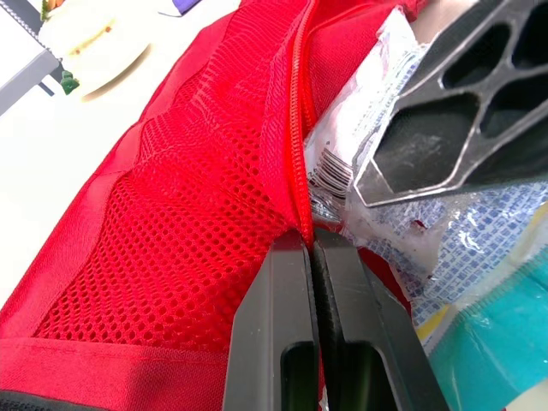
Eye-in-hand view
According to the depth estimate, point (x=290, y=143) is 100 millimetres from the camera.
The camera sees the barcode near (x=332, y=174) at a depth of 102 millimetres.
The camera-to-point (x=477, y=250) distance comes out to 80 millimetres.
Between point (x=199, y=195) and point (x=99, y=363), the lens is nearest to point (x=99, y=363).
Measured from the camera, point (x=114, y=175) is 161 millimetres away.
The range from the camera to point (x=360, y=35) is 138 millimetres.
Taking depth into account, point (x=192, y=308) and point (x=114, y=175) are 94 millimetres apart.
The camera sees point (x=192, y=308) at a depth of 99 millimetres.
